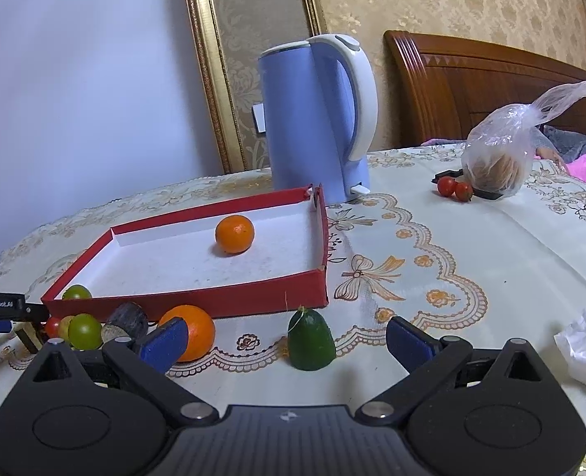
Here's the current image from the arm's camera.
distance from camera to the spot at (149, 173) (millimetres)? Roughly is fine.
~980 millimeters
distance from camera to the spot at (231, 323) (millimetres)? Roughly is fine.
~242 millimeters
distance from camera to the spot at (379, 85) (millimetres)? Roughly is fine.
~973 millimeters
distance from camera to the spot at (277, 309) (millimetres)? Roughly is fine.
~240 millimeters
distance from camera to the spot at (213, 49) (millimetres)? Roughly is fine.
~774 millimeters
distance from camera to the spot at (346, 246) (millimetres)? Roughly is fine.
~317 millimeters
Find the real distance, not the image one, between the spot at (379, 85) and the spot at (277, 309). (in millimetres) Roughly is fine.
~1000 millimeters
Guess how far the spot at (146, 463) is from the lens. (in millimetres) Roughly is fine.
~38 millimeters
